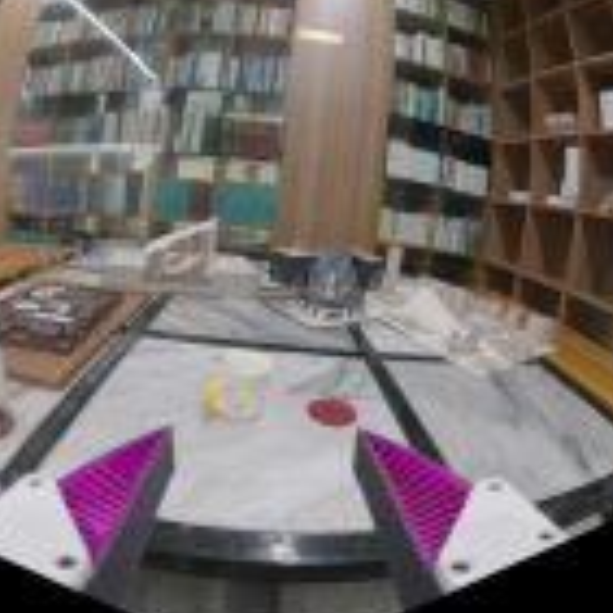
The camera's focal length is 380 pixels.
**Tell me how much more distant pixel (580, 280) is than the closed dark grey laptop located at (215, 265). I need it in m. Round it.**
not in frame

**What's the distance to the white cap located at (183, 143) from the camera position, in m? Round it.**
not in the image

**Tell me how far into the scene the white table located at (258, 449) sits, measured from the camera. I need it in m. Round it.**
roughly 0.5 m

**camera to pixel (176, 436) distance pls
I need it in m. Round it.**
roughly 0.5 m

